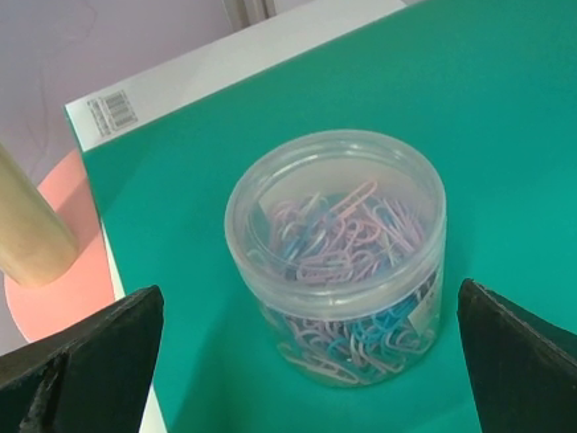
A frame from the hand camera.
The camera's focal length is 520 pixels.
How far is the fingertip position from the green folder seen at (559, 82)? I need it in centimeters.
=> about 15.5 centimeters
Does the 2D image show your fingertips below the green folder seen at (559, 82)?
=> yes
